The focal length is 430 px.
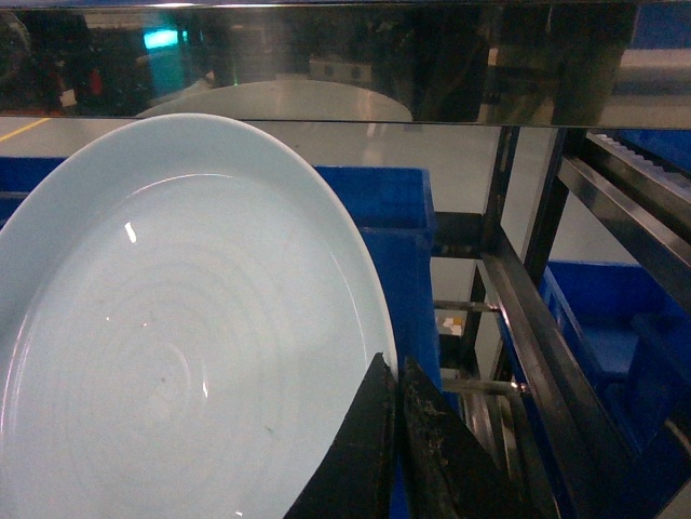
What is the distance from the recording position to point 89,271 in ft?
0.527

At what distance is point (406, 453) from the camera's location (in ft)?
0.278

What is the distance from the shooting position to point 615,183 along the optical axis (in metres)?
0.717

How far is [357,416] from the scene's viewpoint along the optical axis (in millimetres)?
77

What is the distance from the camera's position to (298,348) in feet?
0.396

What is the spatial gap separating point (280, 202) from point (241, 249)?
20mm

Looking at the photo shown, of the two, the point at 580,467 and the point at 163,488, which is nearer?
the point at 163,488

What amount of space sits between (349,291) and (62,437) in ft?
0.376

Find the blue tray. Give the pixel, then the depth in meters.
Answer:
(380,200), 1.012 meters

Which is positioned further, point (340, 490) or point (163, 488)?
point (163, 488)

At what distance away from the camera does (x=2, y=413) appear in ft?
0.495

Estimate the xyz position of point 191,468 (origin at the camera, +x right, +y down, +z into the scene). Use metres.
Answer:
(-0.047, 0.058, 0.125)

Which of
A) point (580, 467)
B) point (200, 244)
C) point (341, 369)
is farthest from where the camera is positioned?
point (580, 467)

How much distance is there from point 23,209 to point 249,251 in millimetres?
85

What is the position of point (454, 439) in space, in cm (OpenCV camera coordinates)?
(1.7, 2.8, 7.2)

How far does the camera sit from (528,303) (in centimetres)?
74.1

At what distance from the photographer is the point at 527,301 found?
0.749 meters

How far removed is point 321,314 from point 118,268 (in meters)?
0.087
